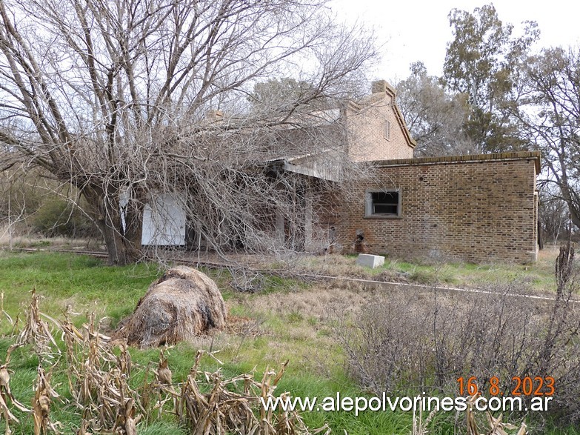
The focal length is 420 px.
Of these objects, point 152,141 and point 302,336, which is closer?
point 302,336

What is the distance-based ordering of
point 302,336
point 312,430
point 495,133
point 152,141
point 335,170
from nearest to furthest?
1. point 312,430
2. point 302,336
3. point 152,141
4. point 335,170
5. point 495,133

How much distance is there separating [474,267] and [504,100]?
86.1 ft

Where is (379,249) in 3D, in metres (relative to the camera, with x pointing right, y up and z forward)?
(2.99, -1.06, 14.05)

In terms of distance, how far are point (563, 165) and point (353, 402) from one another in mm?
31985

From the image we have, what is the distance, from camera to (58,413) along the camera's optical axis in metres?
2.83

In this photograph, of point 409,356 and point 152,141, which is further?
point 152,141

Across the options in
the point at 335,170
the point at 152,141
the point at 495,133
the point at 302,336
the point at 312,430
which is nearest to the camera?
the point at 312,430

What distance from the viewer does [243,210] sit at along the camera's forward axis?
9.28m

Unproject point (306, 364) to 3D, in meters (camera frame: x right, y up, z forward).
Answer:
(0.17, -1.52, 4.36)

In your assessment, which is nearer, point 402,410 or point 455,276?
point 402,410

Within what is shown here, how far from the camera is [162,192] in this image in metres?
9.17

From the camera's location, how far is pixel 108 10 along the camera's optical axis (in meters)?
8.55

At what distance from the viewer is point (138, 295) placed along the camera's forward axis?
783 cm

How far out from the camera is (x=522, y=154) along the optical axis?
11.9 metres

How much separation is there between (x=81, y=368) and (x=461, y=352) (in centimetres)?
301

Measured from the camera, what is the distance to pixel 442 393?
3.29 m

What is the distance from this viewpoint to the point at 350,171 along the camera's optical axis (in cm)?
1306

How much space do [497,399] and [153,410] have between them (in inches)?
95.7

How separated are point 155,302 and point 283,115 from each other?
6208mm

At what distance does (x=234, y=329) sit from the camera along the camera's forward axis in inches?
226

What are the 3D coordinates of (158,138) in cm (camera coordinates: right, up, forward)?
(-258, 153, 824)

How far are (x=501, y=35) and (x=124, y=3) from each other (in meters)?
33.5
